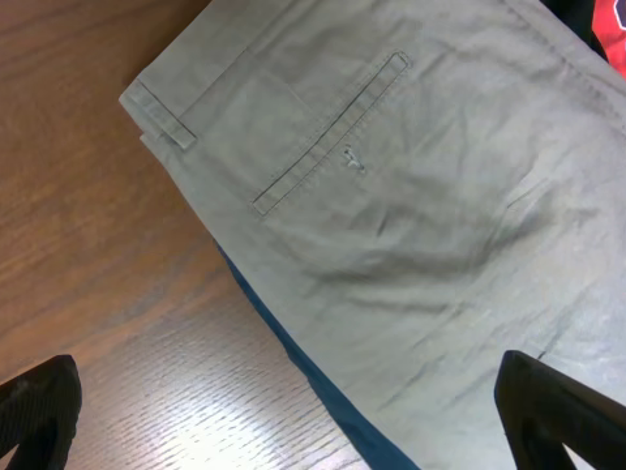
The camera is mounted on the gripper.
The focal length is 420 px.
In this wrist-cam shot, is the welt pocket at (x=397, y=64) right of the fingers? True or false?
True.
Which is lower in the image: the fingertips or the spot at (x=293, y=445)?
The spot at (x=293, y=445).
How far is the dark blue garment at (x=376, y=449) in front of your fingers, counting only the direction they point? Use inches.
Approximately 5.7 inches.
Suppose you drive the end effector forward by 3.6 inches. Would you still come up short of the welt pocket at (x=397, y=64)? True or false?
True.
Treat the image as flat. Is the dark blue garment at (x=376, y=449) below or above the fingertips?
Below.
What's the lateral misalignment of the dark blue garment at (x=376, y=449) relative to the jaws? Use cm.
Right: 6.7 centimetres.
